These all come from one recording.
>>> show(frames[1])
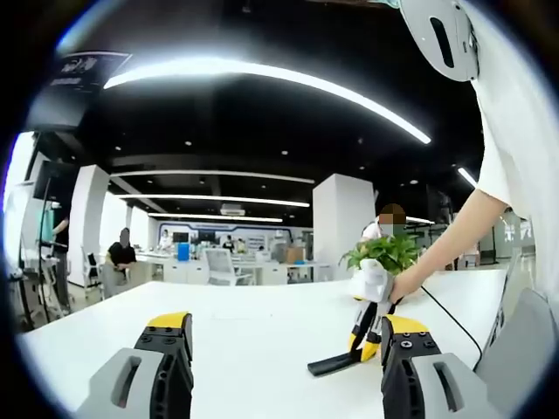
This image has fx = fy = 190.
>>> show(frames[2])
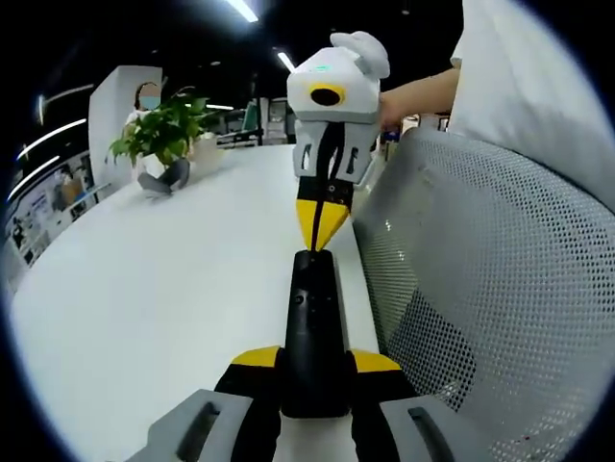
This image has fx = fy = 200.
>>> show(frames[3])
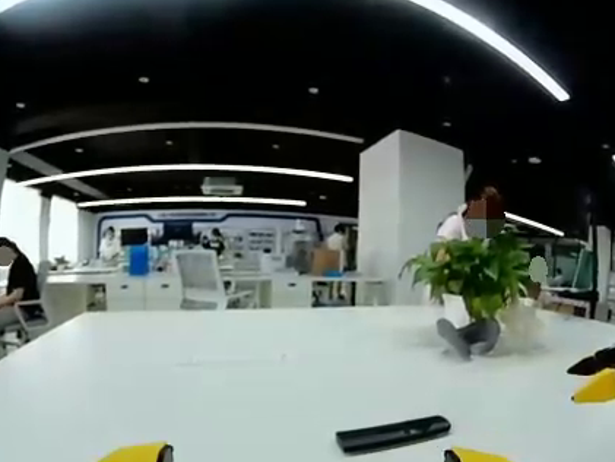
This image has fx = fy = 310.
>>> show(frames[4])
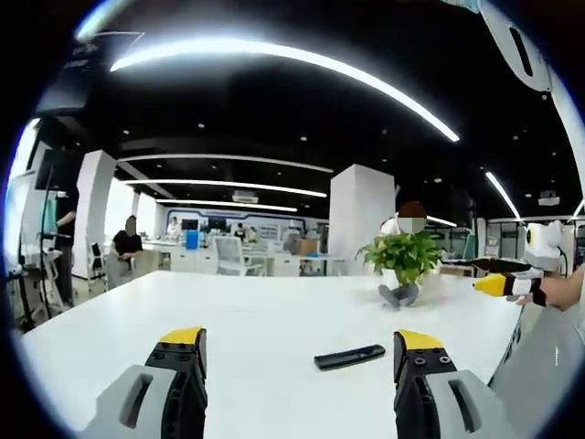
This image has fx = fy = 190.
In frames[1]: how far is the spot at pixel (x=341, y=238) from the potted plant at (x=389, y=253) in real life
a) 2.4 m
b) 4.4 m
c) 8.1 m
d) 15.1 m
a

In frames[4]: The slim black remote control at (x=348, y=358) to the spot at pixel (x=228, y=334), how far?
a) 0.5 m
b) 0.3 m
b

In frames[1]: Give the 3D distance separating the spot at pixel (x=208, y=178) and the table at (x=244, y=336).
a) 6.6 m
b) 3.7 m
b

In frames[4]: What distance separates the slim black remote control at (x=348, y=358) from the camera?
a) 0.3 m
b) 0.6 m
a

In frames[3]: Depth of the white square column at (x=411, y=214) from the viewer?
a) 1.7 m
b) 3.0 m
b

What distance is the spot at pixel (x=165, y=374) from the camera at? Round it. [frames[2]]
0.1 m.

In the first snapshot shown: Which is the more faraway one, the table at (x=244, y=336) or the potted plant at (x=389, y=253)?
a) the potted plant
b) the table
a

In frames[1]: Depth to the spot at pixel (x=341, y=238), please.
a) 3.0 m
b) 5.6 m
a

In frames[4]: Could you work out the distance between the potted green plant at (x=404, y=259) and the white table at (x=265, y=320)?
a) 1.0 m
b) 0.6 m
b

